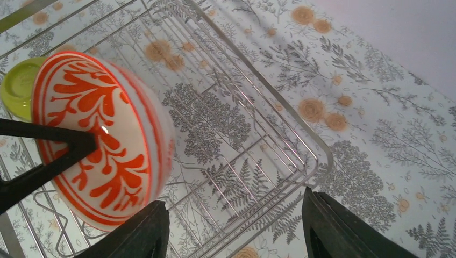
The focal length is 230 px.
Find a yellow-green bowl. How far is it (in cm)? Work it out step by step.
Position in the image: (16, 88)
Edges: (13, 114), (26, 59)
Size in pixels = √((26 − 13)² + (114 − 59)²) = 57 px
Real size ≈ 7.9 cm
Distance from the camera = focal length × real size / size in pixels = 230 × 7.9 / 57 = 31.9 cm
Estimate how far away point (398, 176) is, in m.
0.321
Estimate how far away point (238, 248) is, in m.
0.308
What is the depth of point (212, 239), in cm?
31.2
